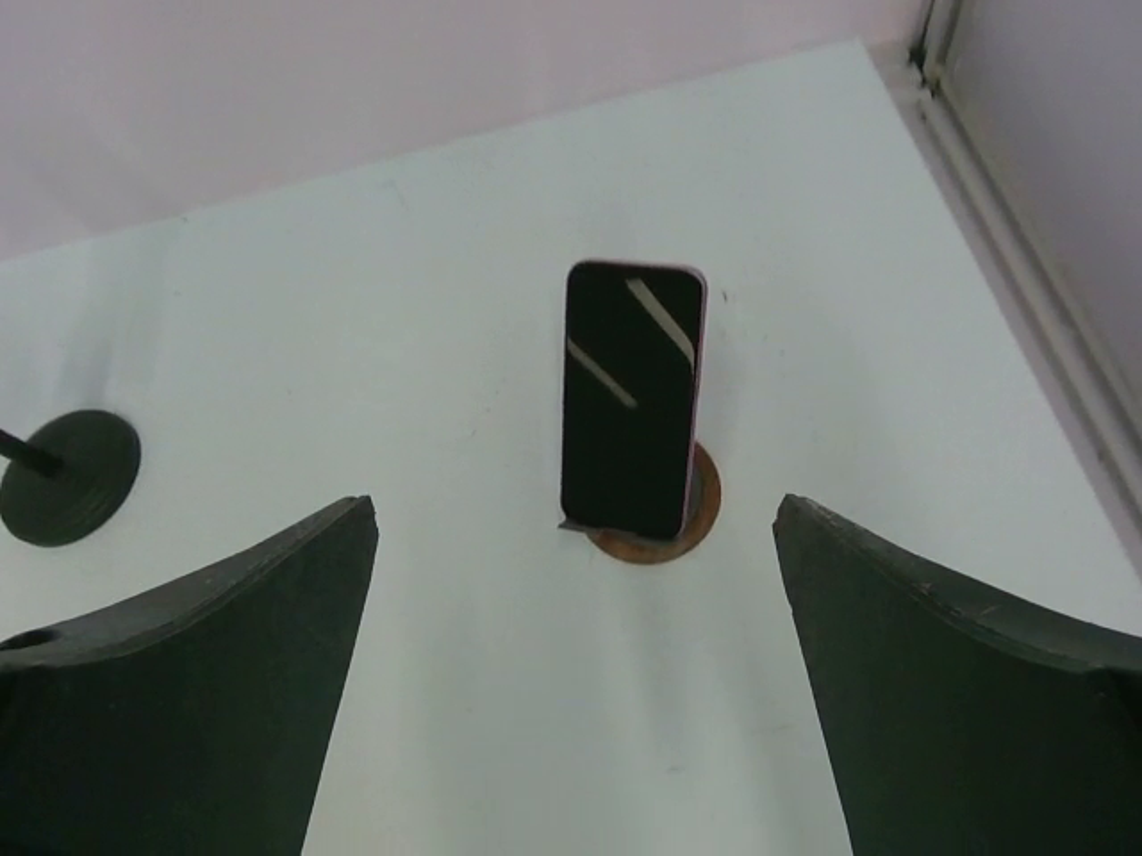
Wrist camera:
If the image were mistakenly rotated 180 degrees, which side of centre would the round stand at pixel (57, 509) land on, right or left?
right
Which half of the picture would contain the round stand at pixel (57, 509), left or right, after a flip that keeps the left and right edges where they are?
left
